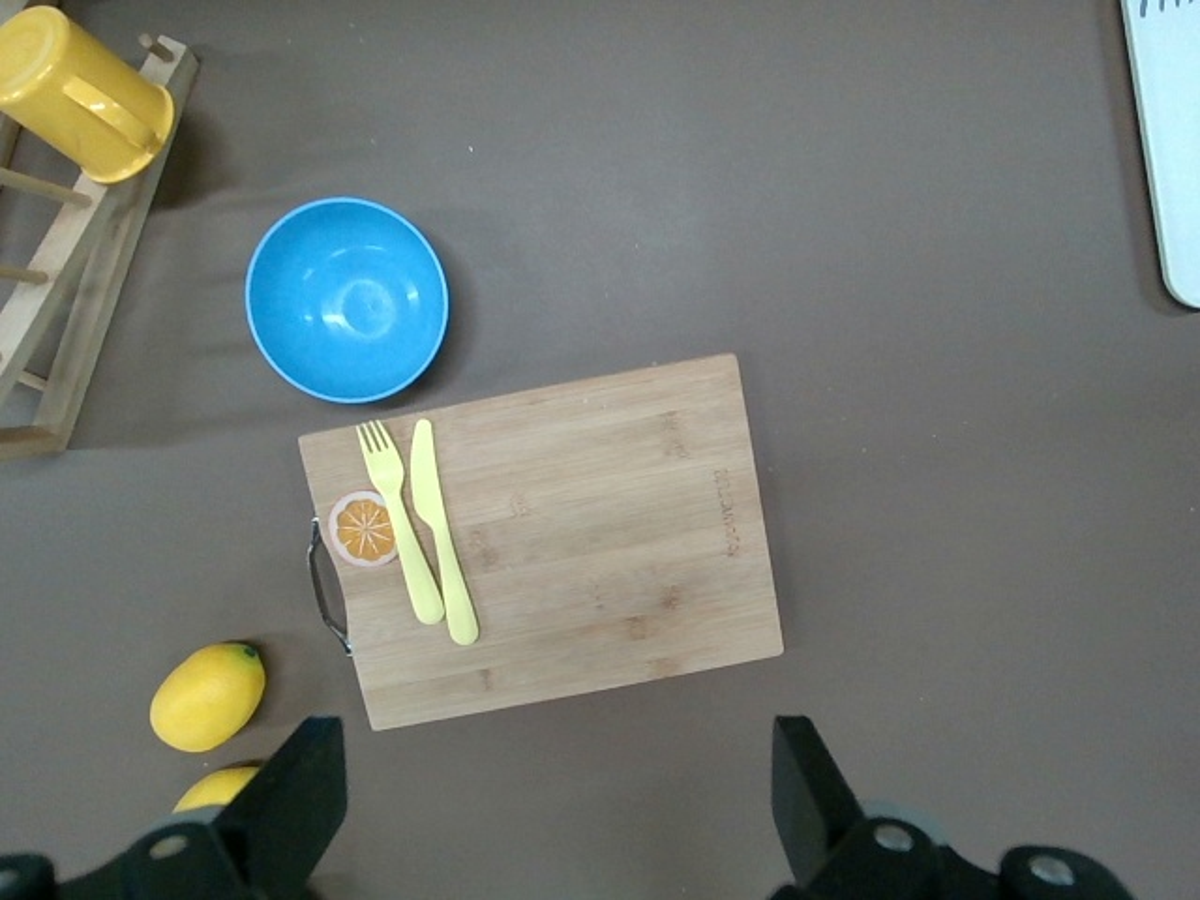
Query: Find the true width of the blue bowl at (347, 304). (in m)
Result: 0.133
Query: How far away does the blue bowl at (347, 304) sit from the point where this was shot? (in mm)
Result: 523
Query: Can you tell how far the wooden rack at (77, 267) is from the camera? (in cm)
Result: 47.9
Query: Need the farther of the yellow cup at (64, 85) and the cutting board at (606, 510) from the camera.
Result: cutting board
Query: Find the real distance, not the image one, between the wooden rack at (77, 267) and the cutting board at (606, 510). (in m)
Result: 0.395
